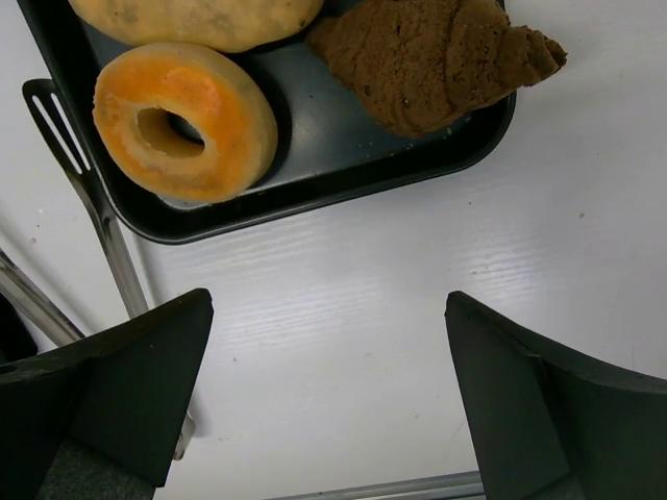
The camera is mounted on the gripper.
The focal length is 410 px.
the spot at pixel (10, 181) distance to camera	0.272 m
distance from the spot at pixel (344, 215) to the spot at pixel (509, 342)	0.175 m
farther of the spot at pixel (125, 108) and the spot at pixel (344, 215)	The spot at pixel (344, 215)
